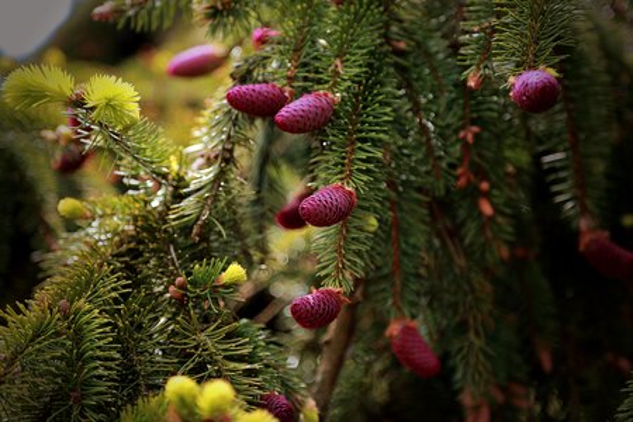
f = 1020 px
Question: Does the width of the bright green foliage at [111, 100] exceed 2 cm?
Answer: yes

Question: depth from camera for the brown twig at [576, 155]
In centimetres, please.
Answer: 82.8 cm

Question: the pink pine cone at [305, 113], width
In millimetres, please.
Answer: 22 mm

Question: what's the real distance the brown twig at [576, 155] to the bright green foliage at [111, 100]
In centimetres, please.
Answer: 37.9 cm

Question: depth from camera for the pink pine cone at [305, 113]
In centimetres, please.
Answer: 67.0 cm

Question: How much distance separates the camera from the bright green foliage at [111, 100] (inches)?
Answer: 26.5 in

